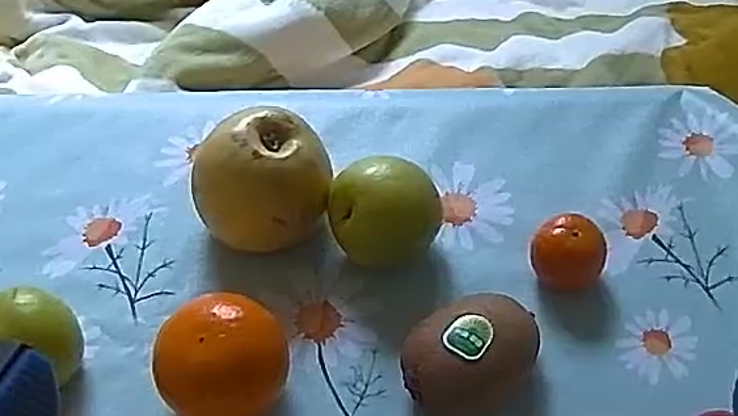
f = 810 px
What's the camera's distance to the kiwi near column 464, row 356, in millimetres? Roughly 322 millimetres.
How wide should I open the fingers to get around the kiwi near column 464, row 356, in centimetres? Roughly 6.2 centimetres.
